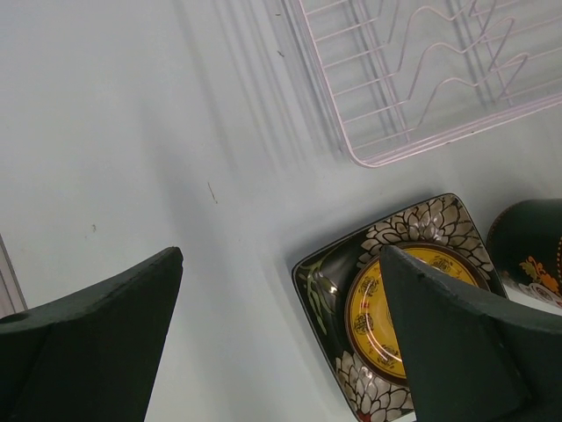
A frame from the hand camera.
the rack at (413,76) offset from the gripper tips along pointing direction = 270 millimetres
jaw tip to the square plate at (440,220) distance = 262 millimetres
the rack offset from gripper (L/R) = right by 144 millimetres
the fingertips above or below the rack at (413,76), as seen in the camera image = below
